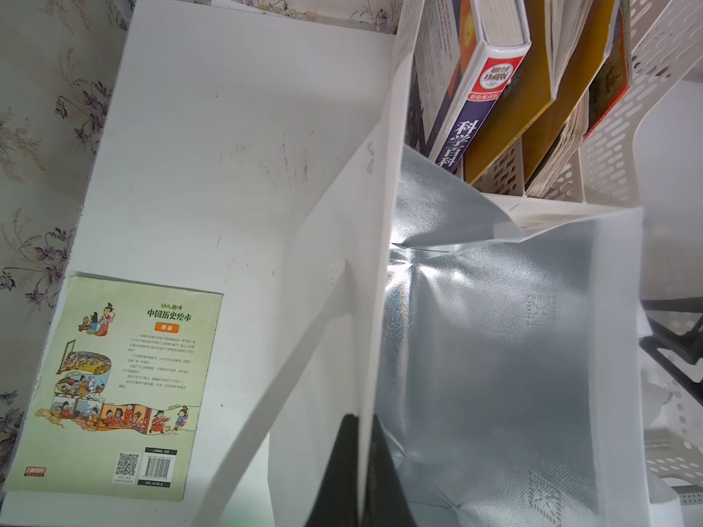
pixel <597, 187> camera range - 0.431 m
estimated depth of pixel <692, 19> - 0.320 m
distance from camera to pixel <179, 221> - 0.421 m
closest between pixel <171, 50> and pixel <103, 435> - pixel <103, 435>
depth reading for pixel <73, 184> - 0.453 m
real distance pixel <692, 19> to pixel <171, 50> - 0.691 m
